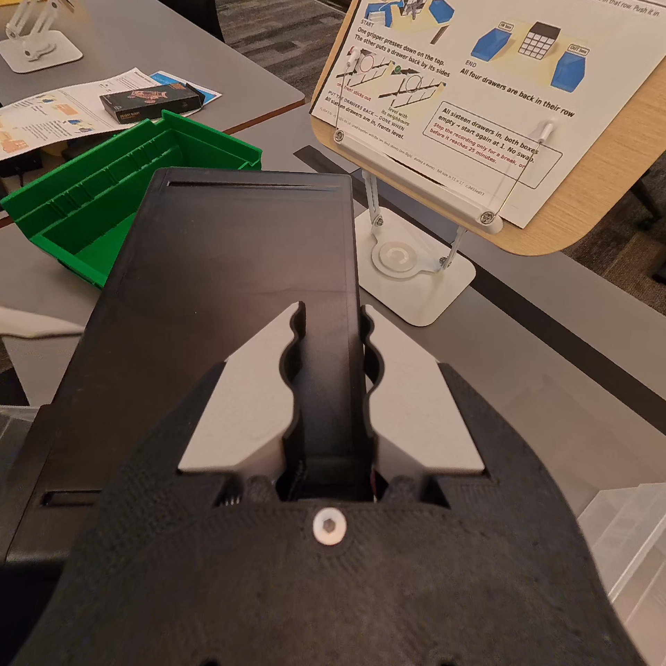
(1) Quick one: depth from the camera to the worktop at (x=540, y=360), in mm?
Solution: 393
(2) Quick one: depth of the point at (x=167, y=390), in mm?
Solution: 143
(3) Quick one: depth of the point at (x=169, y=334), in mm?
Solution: 157
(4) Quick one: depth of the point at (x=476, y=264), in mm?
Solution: 471
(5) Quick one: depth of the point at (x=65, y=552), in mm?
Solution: 112
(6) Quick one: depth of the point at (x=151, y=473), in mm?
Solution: 61
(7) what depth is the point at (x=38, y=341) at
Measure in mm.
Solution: 384
